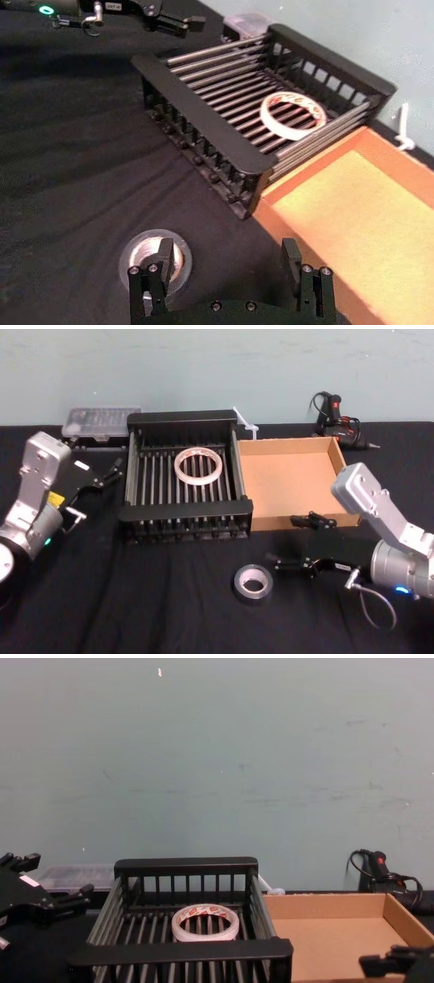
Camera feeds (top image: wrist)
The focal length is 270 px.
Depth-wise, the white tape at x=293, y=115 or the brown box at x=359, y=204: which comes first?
The brown box.

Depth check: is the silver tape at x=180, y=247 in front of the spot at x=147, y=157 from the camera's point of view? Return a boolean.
True

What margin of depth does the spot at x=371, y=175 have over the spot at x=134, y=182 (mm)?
45 millimeters.

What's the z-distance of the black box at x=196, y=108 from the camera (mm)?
262 millimeters.

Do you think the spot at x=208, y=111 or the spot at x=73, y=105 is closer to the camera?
The spot at x=208, y=111.

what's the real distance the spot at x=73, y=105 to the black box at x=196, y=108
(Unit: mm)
222 millimeters.

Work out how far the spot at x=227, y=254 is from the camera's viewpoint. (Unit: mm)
256 millimeters.

